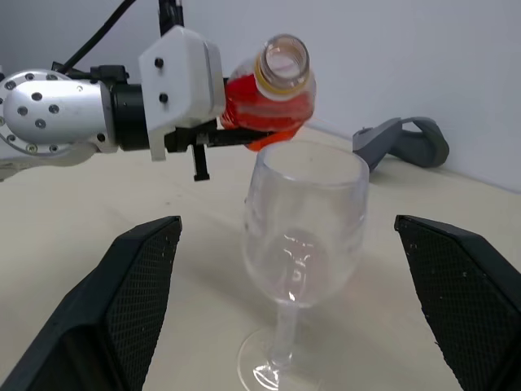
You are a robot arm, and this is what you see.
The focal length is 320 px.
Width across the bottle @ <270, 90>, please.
Probably around 5.9 cm.
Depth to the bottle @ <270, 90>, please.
Close to 17.4 cm.
